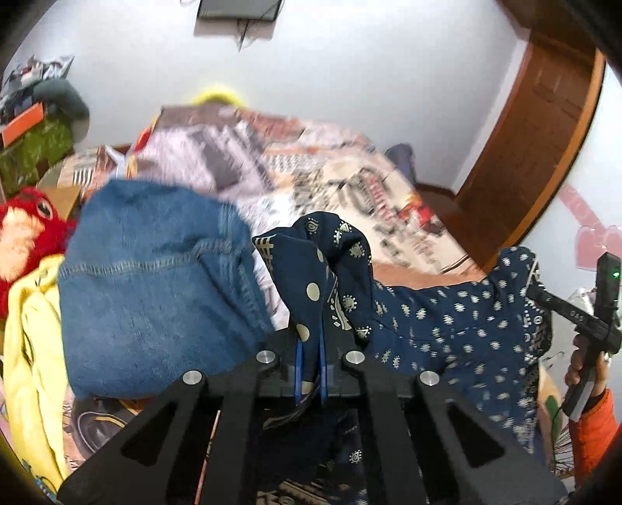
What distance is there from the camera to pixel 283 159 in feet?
1.846

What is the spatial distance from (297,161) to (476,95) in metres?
1.828

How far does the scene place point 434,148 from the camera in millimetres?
1618

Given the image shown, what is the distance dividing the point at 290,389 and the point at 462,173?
2442mm

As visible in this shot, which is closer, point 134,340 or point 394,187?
point 134,340

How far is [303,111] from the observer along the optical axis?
4.043 ft

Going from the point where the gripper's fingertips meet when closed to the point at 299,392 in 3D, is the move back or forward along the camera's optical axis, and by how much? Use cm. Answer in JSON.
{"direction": "back", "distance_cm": 6.5}

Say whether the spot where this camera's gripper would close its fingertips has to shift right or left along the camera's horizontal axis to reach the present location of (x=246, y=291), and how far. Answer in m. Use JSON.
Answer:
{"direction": "left", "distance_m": 0.064}

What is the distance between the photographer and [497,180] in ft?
4.928

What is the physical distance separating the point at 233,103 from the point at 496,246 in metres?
2.181

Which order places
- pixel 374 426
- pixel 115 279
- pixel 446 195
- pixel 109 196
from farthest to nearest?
pixel 446 195
pixel 109 196
pixel 115 279
pixel 374 426

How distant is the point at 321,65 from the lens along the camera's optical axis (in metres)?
1.022

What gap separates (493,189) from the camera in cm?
155.0

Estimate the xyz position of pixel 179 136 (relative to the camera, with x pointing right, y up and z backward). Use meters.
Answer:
(-0.278, 0.240, -0.405)

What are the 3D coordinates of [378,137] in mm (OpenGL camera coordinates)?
(457, 781, -1465)

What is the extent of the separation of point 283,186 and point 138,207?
32.6 cm

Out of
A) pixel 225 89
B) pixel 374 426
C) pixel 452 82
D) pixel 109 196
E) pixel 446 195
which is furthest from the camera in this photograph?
pixel 446 195

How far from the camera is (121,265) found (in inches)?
7.61

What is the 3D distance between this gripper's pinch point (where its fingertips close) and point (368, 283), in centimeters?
4.6

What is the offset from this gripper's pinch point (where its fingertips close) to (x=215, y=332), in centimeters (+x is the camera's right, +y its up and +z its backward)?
(-9.0, -4.3, -7.3)

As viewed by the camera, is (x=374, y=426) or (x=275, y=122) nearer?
(x=374, y=426)

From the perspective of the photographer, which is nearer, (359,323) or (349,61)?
(359,323)

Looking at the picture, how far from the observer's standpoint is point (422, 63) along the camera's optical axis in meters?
1.053

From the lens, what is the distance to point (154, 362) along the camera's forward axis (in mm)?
158

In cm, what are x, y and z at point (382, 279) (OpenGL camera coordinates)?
(10.5, -4.2, -34.1)

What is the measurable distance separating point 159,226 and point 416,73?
165.9 centimetres

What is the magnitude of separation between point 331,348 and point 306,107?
1.429m
